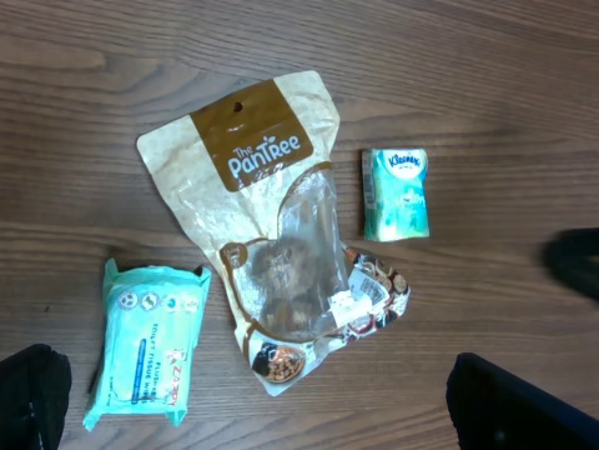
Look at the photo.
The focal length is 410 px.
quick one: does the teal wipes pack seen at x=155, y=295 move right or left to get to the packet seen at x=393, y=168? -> right
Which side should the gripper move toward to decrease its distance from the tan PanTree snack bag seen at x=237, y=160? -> left
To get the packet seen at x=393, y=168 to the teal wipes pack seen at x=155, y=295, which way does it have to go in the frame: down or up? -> down
